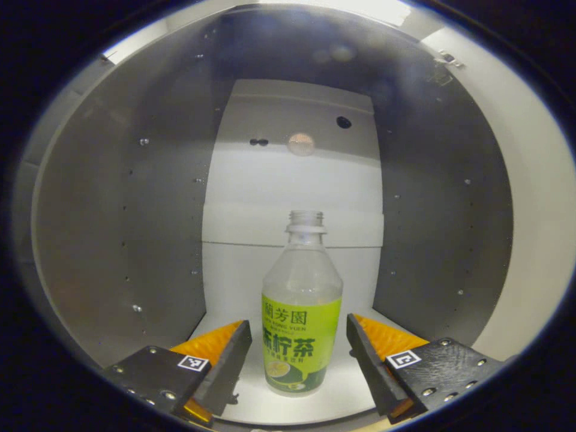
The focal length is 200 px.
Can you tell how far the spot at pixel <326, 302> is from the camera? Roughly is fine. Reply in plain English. The distance between the camera and the spot at pixel <326, 302> comes out to 5 inches.
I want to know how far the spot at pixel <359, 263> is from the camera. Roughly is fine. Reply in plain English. The distance between the lens and the spot at pixel <359, 263> is 15 inches.
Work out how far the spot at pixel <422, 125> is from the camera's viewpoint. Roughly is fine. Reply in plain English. The spot at pixel <422, 125> has a depth from the camera of 10 inches.
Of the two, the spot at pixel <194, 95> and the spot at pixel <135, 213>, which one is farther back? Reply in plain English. Checking the spot at pixel <194, 95> against the spot at pixel <135, 213>, the farther from the camera turns out to be the spot at pixel <194, 95>.
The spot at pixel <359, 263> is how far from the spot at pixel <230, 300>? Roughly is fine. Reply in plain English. The spot at pixel <230, 300> and the spot at pixel <359, 263> are 11 inches apart.
